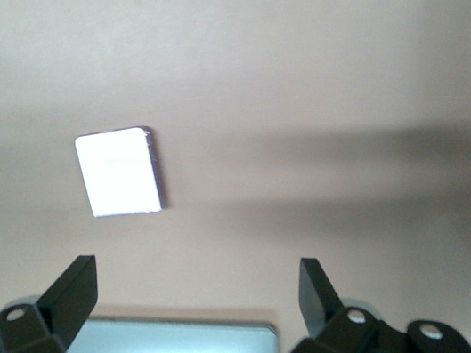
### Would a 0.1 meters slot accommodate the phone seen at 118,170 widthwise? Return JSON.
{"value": true}

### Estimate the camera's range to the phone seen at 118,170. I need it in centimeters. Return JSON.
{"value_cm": 35.2}

